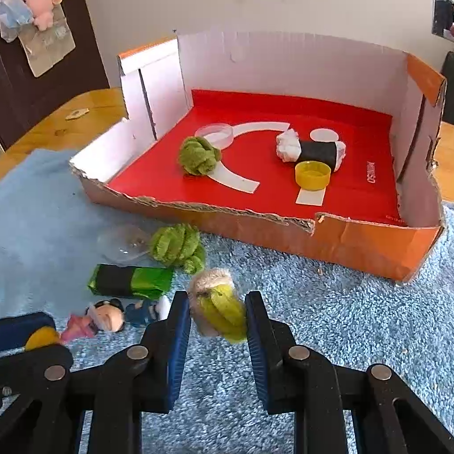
Q: If the camera were pointing due south, would the green woolly toy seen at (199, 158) be east or west of the green snack packet seen at (110, 280)?
A: West.
Q: A guess about which side of the green snack packet seen at (110, 280) the green woolly toy is on turned out correct. Which side was guessed, left or right?
A: Right.
Q: If rows were numbered upward starting from the bottom edge, which of the green woolly toy or the green snack packet seen at (110, 280) would be in a lower-numbered row?
A: The green snack packet.
Q: If the camera turned toward the blue towel seen at (428, 324) and badly overshot, from which edge of the view would the blue towel seen at (428, 324) leave, right or left?
A: Left.
